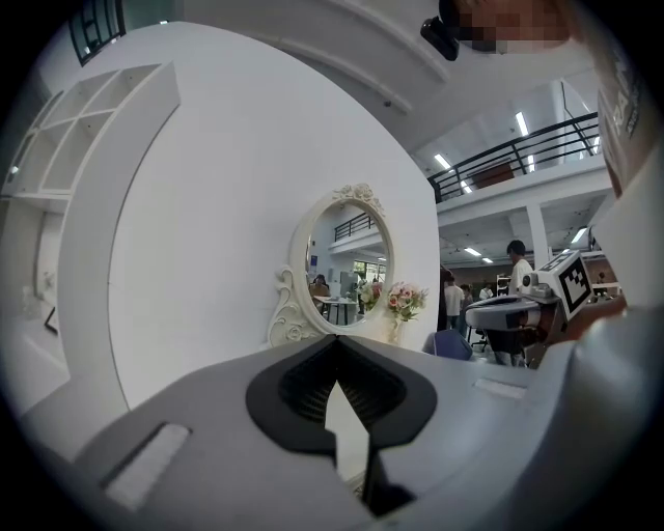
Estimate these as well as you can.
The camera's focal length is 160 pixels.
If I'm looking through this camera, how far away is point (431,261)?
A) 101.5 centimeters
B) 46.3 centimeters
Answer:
A
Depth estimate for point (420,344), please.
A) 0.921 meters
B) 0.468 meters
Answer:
A
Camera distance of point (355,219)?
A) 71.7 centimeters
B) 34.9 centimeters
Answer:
A
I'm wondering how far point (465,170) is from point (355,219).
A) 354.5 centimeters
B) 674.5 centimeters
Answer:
A
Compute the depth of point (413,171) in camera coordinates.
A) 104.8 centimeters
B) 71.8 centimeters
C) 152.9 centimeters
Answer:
A
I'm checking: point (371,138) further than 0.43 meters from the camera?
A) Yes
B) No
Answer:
A
